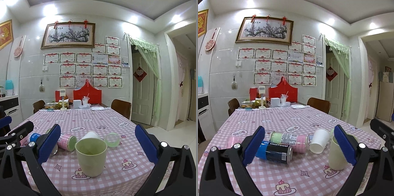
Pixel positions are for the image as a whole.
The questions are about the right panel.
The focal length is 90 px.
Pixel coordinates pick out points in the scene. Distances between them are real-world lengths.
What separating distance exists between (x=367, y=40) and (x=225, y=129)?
3042 millimetres

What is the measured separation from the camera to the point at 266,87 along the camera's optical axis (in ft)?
4.544

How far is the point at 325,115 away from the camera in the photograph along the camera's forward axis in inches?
30.27

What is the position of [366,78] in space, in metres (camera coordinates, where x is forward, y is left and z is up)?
(1.764, -1.711, 0.506)

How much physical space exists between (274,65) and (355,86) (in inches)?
76.06

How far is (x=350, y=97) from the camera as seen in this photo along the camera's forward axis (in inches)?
83.17

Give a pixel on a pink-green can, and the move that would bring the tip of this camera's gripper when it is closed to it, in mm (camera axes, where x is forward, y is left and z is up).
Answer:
(289,139), offset (165, 27, -102)

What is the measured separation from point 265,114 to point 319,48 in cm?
161.3

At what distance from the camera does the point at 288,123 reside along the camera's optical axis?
582mm

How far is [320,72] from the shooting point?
1705 mm

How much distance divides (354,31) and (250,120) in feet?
9.222

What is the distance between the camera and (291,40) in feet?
4.548

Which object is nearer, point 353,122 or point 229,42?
point 229,42

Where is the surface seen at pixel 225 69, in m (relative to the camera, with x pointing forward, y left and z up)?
(1.094, 1.096, 0.447)

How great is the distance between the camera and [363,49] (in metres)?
1.641

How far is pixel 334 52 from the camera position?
173.5 centimetres

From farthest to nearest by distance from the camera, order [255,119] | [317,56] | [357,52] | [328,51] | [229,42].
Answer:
[328,51] > [357,52] > [317,56] > [229,42] > [255,119]

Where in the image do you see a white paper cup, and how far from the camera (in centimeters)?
(319, 141), 29.6 centimeters

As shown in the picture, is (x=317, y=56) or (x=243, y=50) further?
(x=317, y=56)
